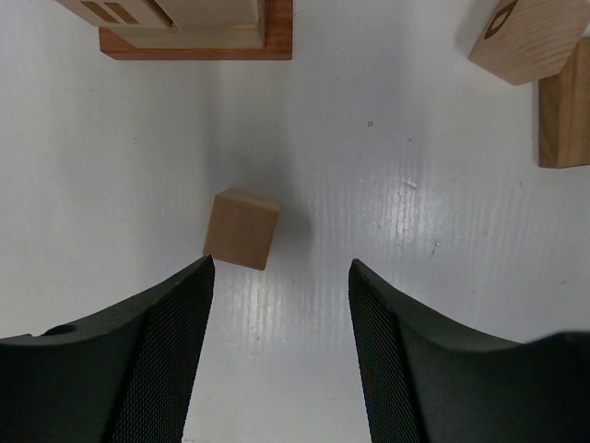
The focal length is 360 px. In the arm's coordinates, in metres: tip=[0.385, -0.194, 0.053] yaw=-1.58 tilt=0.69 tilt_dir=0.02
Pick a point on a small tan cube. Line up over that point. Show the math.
Small tan cube: at (242, 221)
Spot straight below the gripper: (285, 240)
Offset right in the picture ≈ -0.018 m
Offset up in the picture ≈ 0.015 m
Picture right, in the arm's axes = (cos(yaw), sin(yaw)) = (cos(-1.58), sin(-1.58)) = (-0.009, -1.000)
Picture up, in the arm's axes = (-sin(yaw), cos(yaw)) = (1.000, -0.009)
Move = offset right · picture right + offset up · picture up = -0.018 · (-0.009, -1.000) + 0.015 · (1.000, -0.009) = (0.015, 0.018) m
New position = tip + move = (0.385, -0.194) + (0.015, 0.018) = (0.400, -0.176) m
Length of the move = √(0.015² + 0.018²) = 0.023 m
Already lined up (within 0.02 m)? 0.023 ≥ 0.02, so no
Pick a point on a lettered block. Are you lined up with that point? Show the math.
Lettered block: at (529, 37)
Spot straight below the gripper: (285, 240)
Offset right in the picture ≈ 0.103 m
Offset up in the picture ≈ 0.095 m
Picture right, in the arm's axes = (cos(yaw), sin(yaw)) = (cos(-1.58), sin(-1.58)) = (-0.009, -1.000)
Picture up, in the arm's axes = (-sin(yaw), cos(yaw)) = (1.000, -0.009)
Move = offset right · picture right + offset up · picture up = 0.103 · (-0.009, -1.000) + 0.095 · (1.000, -0.009) = (0.094, -0.104) m
New position = tip + move = (0.385, -0.194) + (0.094, -0.104) = (0.479, -0.298) m
Length of the move = √(0.094² + (-0.104)²) = 0.140 m
Lined up (within 0.02 m)? 0.140 ≥ 0.02, so no
